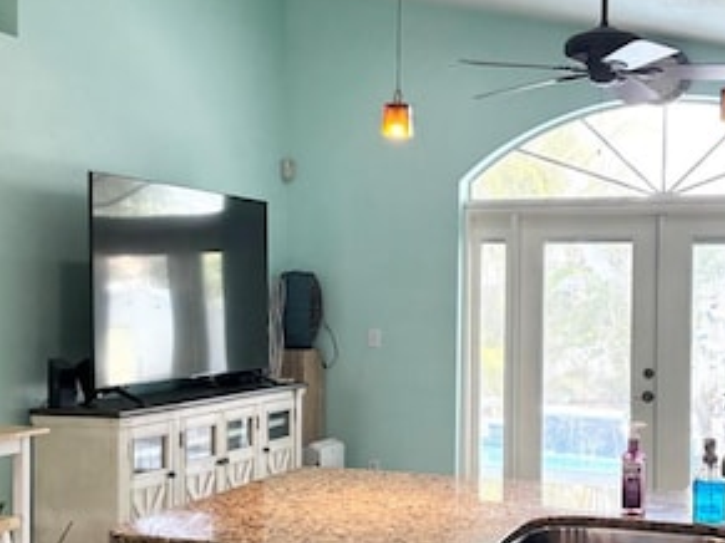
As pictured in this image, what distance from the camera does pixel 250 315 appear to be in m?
6.47

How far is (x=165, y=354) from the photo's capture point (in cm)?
571

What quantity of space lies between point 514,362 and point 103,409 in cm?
294

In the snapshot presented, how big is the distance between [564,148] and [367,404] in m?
1.97

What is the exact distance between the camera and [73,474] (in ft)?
16.9

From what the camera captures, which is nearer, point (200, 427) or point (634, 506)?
point (634, 506)

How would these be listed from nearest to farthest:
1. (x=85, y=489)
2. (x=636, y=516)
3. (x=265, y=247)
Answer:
(x=636, y=516), (x=85, y=489), (x=265, y=247)

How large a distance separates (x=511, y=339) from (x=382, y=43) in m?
1.97

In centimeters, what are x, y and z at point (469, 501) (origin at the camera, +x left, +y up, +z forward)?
(-26, -55, 287)

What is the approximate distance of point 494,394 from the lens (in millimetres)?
7349

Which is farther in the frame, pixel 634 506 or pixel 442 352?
pixel 442 352

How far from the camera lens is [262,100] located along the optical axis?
24.3 feet

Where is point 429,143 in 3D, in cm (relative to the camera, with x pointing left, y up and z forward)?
(-41, 78, 736)

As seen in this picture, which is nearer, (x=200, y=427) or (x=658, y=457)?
(x=200, y=427)

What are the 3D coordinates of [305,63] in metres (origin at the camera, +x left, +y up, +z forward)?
(0.35, 1.29, 7.61)

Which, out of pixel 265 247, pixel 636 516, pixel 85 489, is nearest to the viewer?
pixel 636 516

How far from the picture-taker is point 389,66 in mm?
7427

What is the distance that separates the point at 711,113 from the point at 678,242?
76cm

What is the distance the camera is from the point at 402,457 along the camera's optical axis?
290 inches

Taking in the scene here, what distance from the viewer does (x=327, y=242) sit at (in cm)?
757

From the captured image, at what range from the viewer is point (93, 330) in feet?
17.0

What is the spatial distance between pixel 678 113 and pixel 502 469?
2366 millimetres

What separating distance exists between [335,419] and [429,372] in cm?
70
